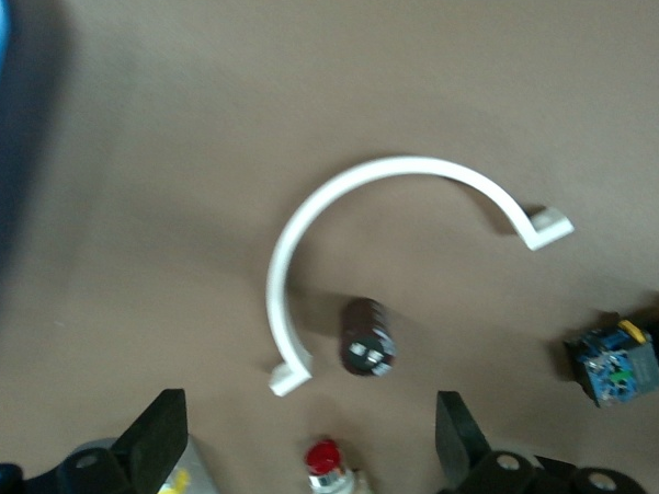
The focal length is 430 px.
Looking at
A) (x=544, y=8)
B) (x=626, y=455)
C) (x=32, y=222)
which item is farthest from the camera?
(x=626, y=455)

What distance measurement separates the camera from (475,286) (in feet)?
0.85

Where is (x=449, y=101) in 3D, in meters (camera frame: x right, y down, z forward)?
(0.066, -0.081, 0.236)

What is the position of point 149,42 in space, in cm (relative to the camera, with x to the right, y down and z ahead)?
(-9.8, -11.2, 23.5)

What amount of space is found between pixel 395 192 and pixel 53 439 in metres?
0.29

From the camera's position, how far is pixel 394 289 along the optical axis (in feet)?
0.86

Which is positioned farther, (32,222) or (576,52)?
(32,222)

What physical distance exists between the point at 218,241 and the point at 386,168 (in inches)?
4.38

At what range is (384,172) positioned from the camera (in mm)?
224

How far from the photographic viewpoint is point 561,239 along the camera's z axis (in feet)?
0.82

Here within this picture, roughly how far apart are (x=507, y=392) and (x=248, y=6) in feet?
0.93

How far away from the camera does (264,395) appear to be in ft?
0.94

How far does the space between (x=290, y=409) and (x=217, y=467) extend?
0.238ft

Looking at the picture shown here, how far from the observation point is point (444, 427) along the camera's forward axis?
0.445ft

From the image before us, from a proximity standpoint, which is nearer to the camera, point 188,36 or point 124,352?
point 188,36

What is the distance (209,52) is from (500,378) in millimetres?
266

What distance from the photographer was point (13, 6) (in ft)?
0.76

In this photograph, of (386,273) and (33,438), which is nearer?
(386,273)

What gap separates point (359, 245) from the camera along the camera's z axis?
0.26 metres

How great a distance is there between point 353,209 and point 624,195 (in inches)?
6.25

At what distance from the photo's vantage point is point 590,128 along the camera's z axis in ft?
0.77

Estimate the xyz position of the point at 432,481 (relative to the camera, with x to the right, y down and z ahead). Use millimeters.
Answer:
(74, 167, 297)

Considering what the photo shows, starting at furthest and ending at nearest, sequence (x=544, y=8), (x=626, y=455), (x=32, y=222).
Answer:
(x=626, y=455) → (x=32, y=222) → (x=544, y=8)
